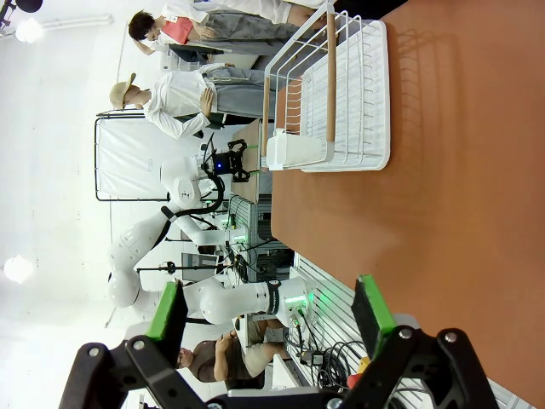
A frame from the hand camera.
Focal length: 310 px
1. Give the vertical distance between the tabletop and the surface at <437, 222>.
About 0 mm
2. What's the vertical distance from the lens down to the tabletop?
About 372 mm
